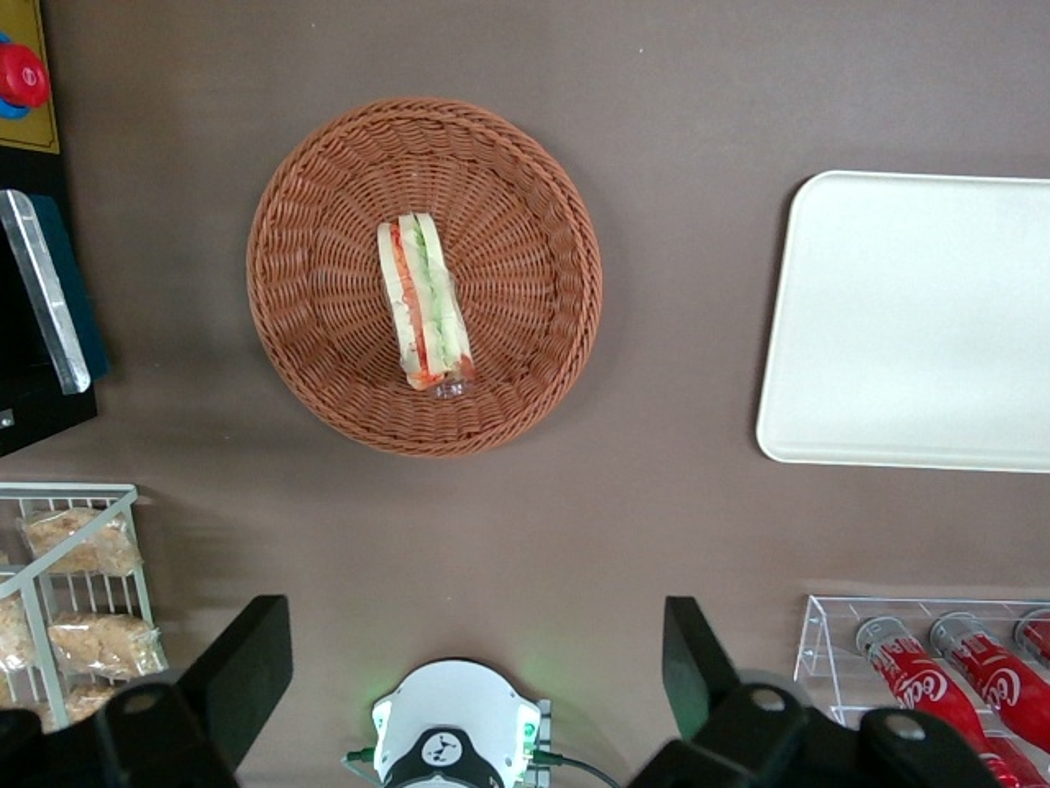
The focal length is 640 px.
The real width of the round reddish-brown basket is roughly 0.292 meters.
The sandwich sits 0.489 meters from the camera.
